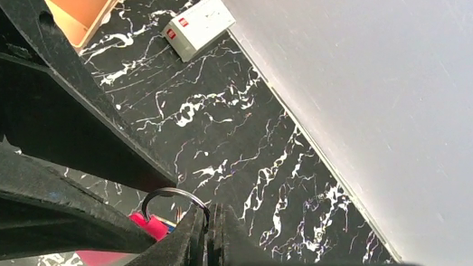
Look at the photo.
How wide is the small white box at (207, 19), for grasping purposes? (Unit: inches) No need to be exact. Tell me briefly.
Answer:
roughly 2 inches
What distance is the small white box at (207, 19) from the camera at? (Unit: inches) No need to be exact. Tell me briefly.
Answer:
21 inches, roughly.
